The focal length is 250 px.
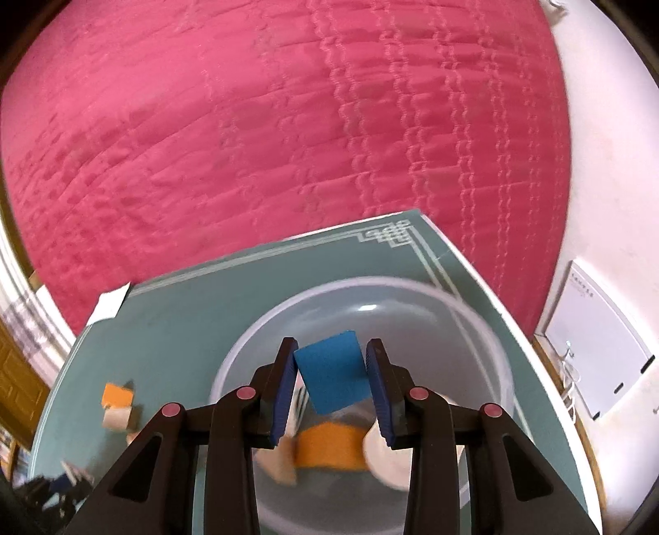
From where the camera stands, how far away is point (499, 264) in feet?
1.665

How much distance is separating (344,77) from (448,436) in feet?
1.434

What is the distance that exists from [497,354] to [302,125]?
1.295 ft

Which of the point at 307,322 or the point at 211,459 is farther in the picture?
the point at 307,322

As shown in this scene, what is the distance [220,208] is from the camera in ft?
1.365

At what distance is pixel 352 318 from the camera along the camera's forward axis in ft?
0.794

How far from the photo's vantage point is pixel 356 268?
32.2 cm

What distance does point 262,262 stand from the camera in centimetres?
39.2

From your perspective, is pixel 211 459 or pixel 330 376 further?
pixel 330 376

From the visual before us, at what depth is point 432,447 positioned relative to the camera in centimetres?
5.2

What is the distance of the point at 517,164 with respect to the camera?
38.0 centimetres

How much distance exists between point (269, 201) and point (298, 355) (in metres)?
0.364

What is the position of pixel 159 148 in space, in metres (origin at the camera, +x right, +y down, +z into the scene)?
(-0.308, -0.235, 0.335)

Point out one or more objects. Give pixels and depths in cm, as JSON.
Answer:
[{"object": "matt blue block", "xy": [333, 373], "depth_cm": 11.0}, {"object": "bowl", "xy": [486, 329], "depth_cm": 16.3}]

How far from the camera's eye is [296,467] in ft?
0.456

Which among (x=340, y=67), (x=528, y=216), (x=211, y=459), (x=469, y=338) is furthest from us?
(x=528, y=216)

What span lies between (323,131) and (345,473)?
43.1 cm

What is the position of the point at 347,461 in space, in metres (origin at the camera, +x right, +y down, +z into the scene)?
(0.011, 0.114, 0.128)
